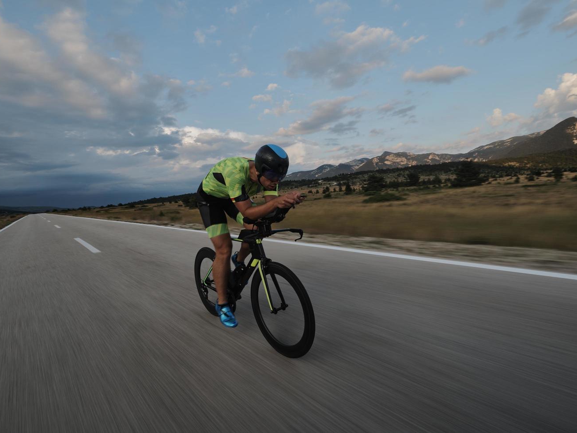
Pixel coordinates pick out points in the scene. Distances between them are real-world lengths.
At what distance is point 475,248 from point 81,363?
5.98 metres

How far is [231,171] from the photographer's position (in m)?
2.49

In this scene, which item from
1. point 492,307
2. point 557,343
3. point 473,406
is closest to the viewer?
point 473,406

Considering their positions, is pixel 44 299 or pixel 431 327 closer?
pixel 431 327

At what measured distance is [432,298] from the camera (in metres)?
3.17

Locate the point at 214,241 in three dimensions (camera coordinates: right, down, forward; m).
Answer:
(-0.71, 0.25, 2.96)

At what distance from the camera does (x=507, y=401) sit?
1647mm

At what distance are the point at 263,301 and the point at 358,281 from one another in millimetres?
1781

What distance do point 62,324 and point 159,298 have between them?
3.18ft

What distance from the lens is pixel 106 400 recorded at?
6.05 ft

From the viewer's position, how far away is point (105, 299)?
12.5ft

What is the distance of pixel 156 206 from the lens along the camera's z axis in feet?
221

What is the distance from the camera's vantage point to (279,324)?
2.45m

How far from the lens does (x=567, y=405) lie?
5.18ft

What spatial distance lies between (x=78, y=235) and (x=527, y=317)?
13.8m

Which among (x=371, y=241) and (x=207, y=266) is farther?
(x=371, y=241)

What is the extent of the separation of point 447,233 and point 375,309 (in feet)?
17.5

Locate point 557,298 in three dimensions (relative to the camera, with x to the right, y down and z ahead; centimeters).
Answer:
(256, 79, 291)

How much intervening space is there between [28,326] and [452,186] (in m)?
47.4

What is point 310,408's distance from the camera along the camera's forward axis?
1.70m

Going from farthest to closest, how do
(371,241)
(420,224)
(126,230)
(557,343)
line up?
(126,230)
(420,224)
(371,241)
(557,343)

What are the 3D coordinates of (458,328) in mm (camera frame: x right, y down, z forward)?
(1391, 914, 2498)
